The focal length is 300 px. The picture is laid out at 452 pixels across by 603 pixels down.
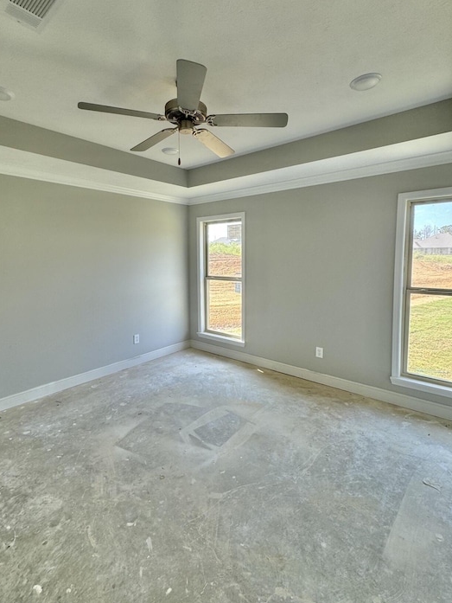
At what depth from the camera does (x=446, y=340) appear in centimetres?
300

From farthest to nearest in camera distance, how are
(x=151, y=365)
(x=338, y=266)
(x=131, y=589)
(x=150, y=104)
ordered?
(x=151, y=365)
(x=338, y=266)
(x=150, y=104)
(x=131, y=589)

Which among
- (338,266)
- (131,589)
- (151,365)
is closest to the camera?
(131,589)

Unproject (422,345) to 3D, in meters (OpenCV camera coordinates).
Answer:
(1.92, 0.41, 3.12)

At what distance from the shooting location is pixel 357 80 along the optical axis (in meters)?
1.94

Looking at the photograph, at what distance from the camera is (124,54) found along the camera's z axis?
5.23 ft

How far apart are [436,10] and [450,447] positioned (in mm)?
2912

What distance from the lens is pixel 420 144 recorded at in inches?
96.8

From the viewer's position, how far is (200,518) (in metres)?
1.85

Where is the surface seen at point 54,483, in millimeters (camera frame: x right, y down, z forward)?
(-1167, 1210, 2061)

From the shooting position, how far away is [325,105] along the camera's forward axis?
228 cm

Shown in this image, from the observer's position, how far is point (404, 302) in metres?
3.09

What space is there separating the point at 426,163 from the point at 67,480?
390 centimetres

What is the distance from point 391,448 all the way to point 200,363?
2427mm

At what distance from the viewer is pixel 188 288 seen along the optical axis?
4.95 m

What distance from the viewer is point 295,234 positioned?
3677 mm

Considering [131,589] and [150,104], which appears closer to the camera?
[131,589]

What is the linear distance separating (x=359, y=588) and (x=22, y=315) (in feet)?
10.9

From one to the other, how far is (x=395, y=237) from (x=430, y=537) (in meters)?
2.34

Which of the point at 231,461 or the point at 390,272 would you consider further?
the point at 390,272

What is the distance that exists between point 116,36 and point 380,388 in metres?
3.69

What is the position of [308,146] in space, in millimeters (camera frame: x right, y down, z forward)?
(806, -1532, 2882)

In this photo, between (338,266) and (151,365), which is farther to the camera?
(151,365)
